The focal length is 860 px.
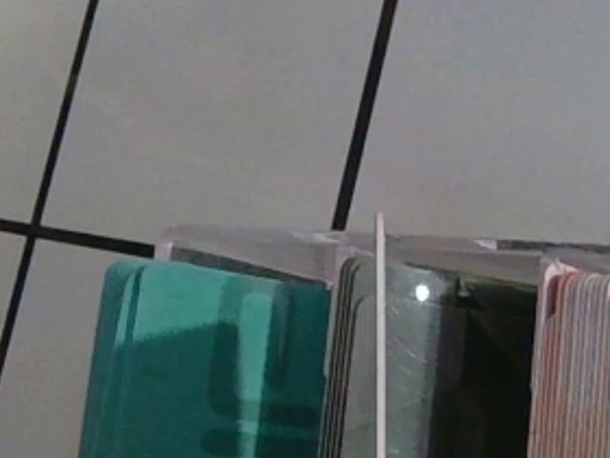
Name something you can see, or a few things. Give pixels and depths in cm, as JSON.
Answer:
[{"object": "dark card", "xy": [469, 411], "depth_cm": 13.7}, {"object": "teal card", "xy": [179, 454], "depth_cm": 14.3}]

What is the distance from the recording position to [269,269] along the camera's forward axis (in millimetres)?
153

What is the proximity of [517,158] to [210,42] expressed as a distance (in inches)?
3.80

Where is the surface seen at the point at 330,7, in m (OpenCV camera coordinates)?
(0.007, -0.057, 0.228)

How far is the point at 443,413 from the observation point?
13.7cm

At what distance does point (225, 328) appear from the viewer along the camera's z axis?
0.148m

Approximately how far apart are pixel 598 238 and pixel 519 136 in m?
0.030

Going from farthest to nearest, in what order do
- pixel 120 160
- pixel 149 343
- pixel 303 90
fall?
1. pixel 120 160
2. pixel 303 90
3. pixel 149 343

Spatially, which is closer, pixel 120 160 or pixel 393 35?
pixel 393 35

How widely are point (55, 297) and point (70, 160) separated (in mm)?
41

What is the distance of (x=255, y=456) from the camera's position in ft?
0.474

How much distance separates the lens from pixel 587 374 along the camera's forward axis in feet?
0.396

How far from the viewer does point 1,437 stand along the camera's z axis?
0.247 meters

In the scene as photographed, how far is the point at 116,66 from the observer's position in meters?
0.259

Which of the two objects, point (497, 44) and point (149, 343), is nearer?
point (149, 343)

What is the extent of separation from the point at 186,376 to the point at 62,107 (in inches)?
5.72

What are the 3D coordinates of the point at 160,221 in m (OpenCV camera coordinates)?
(-0.039, -0.002, 0.238)

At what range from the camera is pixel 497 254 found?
13.8cm
